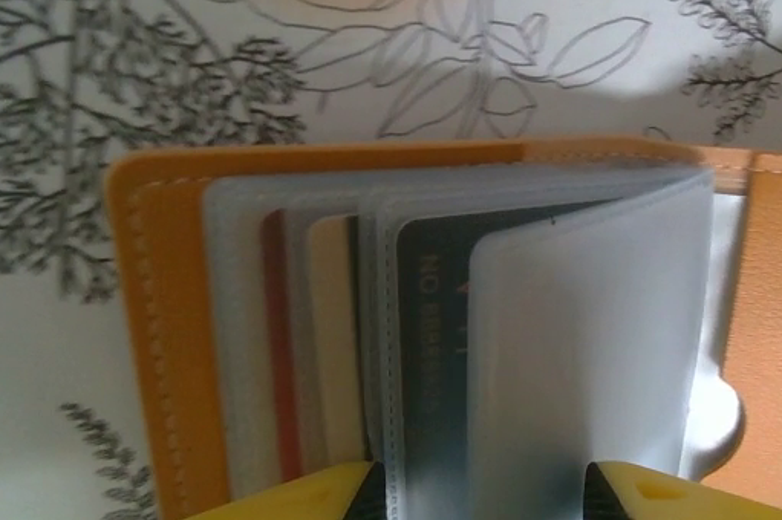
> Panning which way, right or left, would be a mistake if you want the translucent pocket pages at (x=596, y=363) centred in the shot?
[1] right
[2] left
2
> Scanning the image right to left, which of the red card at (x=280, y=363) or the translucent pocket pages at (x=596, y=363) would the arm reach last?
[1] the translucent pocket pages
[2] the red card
2
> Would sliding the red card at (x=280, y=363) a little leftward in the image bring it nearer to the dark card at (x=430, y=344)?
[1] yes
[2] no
2
